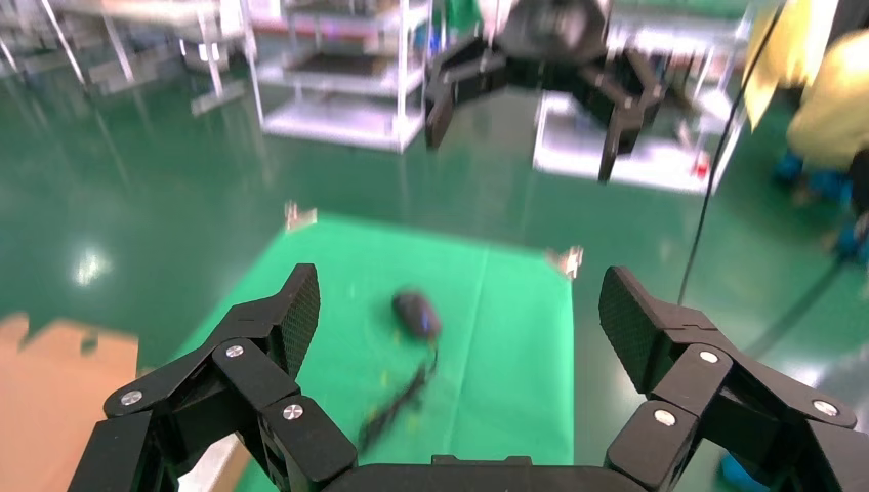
What's the grasp width for the mouse in m? Return JSON.
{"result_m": 0.045}
Could you tell me how long the mouse is in the real world in m? Return JSON.
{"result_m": 0.078}
Depth of the mouse from the viewer in m? Return JSON.
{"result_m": 0.588}
